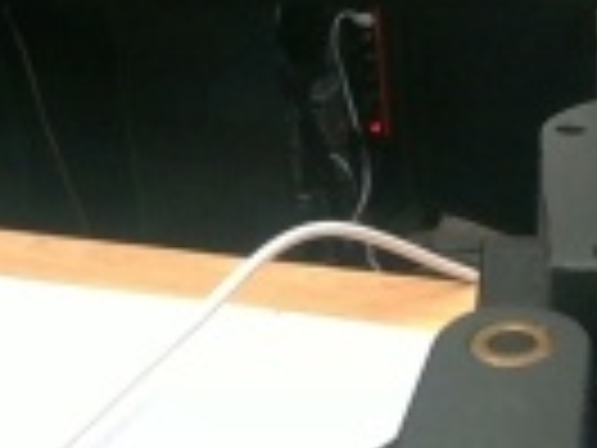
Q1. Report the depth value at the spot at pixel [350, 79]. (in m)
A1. 2.23 m.

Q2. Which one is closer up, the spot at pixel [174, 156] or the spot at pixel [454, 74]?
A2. The spot at pixel [174, 156].

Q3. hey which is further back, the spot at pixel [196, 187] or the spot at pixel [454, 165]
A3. The spot at pixel [454, 165].

